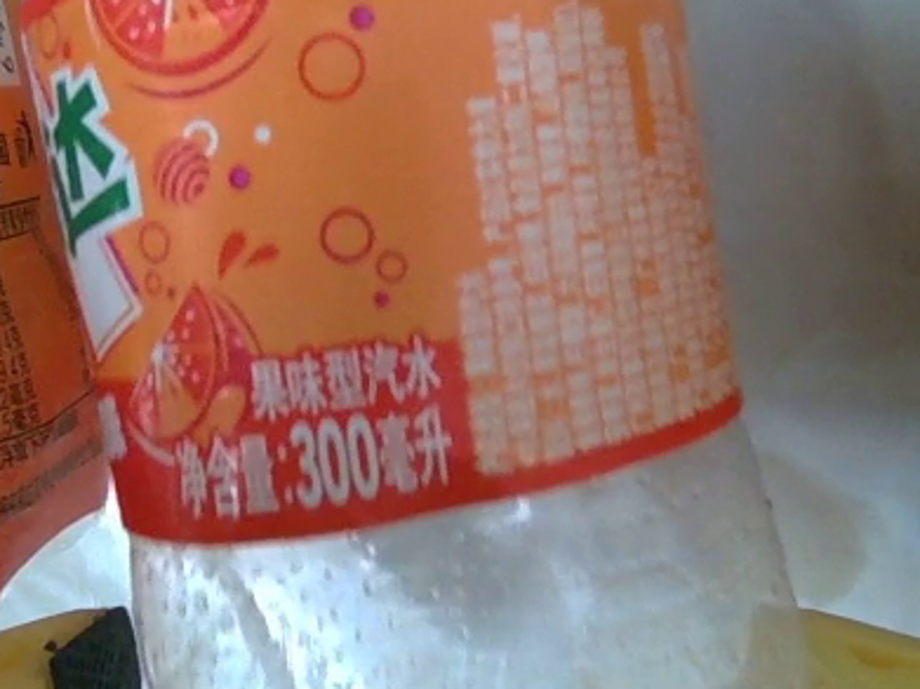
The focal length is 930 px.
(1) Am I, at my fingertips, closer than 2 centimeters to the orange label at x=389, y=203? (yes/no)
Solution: no
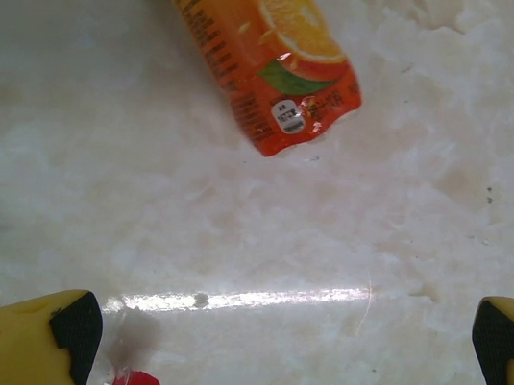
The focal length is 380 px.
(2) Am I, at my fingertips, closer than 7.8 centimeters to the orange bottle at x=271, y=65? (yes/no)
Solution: no
